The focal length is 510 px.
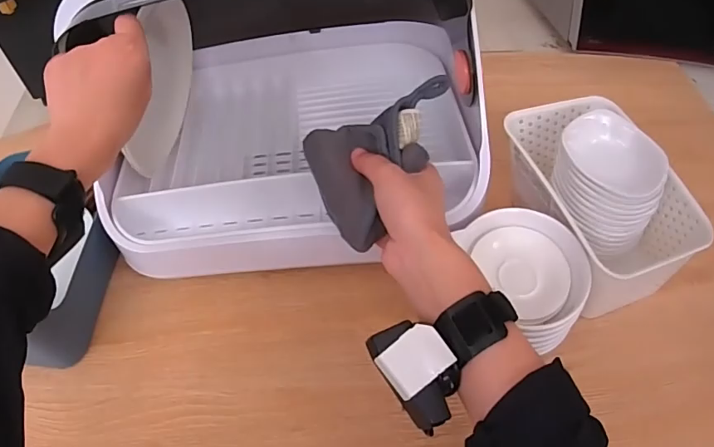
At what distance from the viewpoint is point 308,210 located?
49.9 centimetres

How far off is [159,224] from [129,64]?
208 millimetres

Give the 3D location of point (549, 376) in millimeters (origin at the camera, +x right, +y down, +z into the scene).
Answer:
(115, 81, 272)

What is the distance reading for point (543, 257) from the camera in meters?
0.401

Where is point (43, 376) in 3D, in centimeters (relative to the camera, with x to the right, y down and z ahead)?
(-32.2, 15.4, 43.9)

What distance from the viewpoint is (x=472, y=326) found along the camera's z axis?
0.997 ft

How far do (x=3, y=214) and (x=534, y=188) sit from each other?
1.423 ft

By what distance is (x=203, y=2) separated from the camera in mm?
527

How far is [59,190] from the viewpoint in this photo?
0.263 meters

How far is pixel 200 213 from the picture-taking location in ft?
1.623

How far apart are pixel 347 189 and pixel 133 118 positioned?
0.166 meters

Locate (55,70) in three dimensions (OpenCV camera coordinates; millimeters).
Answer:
(-203, -118, 306)

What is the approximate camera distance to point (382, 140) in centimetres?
40.9

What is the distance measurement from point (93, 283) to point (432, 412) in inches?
14.29

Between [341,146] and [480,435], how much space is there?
24.4 centimetres

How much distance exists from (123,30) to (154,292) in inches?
10.77

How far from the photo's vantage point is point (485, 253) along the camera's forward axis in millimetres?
409

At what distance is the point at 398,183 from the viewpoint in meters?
0.370
